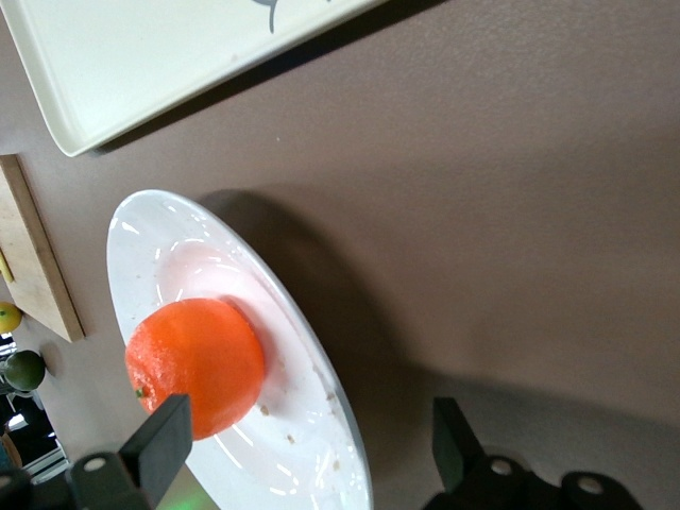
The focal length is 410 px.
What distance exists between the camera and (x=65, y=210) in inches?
16.00

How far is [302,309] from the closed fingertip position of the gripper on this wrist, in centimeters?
5.3

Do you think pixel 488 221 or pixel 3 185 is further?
pixel 3 185

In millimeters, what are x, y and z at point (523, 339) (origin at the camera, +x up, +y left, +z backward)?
(-27, -58, -131)

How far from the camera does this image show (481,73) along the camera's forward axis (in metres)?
0.114

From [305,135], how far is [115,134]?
154mm

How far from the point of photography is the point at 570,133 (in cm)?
10.5

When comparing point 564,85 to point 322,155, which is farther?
point 322,155

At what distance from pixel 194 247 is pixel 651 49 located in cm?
20.6

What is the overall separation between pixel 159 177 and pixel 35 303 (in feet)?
1.587

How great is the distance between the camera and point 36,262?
49.7 cm

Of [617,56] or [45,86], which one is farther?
[45,86]

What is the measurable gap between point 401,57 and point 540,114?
0.046 metres

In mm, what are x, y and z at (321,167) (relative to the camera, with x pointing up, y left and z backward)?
(36, 9, -165)

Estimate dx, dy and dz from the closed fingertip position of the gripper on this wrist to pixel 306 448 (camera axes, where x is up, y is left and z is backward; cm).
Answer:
(-4.8, 1.0, -6.6)

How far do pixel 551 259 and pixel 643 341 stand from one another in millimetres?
31

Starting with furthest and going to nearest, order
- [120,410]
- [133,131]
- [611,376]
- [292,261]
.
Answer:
[120,410], [133,131], [292,261], [611,376]

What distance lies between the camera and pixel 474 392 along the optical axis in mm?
151

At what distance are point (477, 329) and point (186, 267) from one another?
0.574 feet

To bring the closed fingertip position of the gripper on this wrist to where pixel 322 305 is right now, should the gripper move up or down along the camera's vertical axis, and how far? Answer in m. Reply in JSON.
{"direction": "up", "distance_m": 0.037}

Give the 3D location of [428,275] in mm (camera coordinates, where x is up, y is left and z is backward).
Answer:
(-7, -31, -148)

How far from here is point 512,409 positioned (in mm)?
143

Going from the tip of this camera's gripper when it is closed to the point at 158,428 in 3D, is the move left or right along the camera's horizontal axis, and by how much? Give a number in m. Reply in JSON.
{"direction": "left", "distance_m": 0.045}

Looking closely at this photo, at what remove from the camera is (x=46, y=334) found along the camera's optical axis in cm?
70.9

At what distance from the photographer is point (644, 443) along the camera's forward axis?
0.117 m

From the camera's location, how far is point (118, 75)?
24.4 centimetres

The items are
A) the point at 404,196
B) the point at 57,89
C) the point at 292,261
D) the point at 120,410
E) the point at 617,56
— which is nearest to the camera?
the point at 617,56
